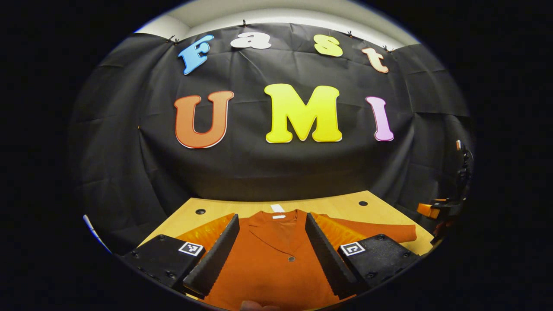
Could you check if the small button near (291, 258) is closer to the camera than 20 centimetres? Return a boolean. False
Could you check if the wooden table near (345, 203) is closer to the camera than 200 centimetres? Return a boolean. True
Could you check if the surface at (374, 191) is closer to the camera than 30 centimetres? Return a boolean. False
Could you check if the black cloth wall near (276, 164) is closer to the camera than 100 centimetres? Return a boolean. True
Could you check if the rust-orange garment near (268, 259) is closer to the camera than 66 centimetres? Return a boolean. True
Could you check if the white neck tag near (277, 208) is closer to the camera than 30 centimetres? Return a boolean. False
